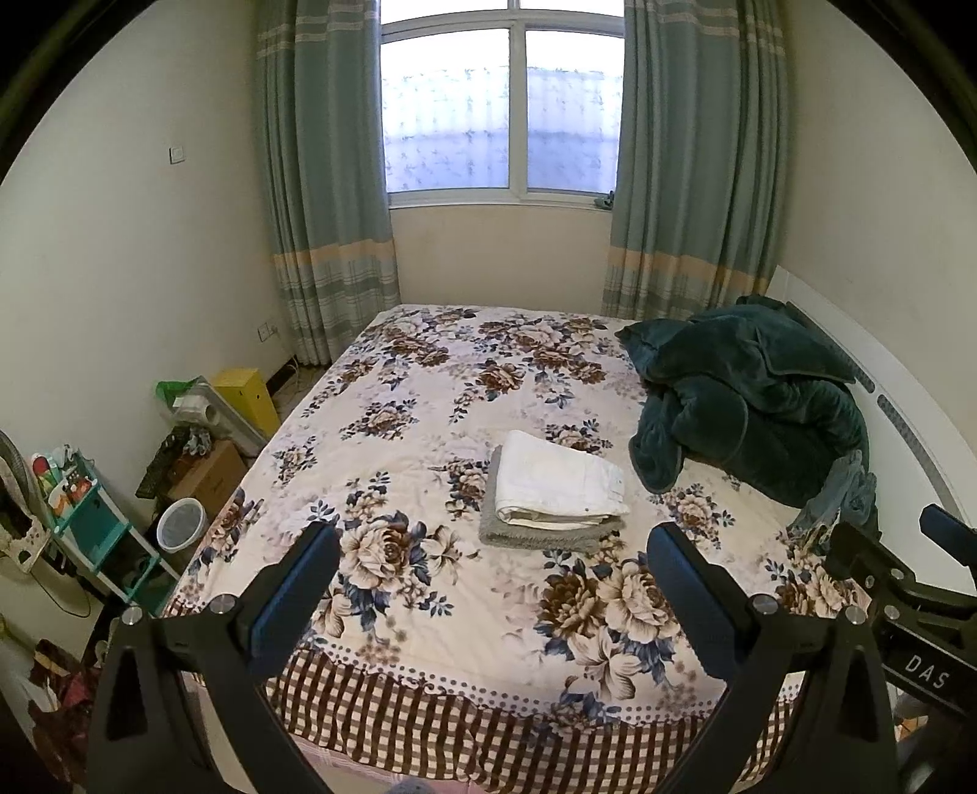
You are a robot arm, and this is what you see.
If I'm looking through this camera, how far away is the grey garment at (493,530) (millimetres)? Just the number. 752
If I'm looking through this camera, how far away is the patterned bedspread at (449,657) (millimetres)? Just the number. 568
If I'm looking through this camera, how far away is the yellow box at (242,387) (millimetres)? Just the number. 1489
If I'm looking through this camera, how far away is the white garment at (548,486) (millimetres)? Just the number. 772
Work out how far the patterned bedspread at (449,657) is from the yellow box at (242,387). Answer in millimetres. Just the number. 1569
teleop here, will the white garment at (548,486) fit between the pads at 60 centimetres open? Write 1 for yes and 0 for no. 1
